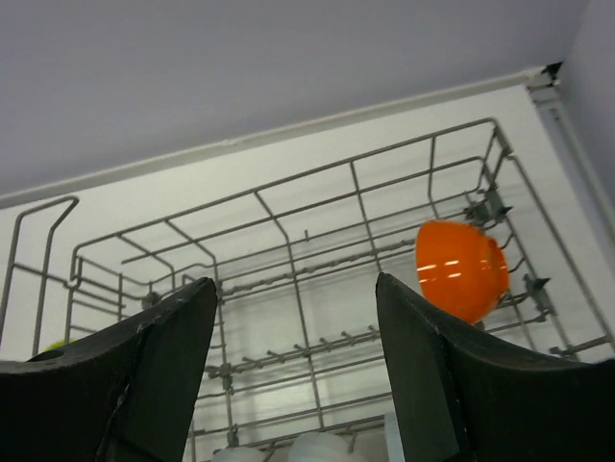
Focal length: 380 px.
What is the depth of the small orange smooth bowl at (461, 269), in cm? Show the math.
Physical span ≈ 9.2 cm
Edges: (415, 241), (502, 295)
Apparent span = √((502 − 415)² + (295 − 241)²) = 102 px
Distance from the camera = focal length × physical span ÷ apparent span = 380 × 9.2 ÷ 102 = 34.3 cm
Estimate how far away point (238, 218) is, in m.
0.599
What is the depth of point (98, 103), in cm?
59.1
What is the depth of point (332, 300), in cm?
49.9
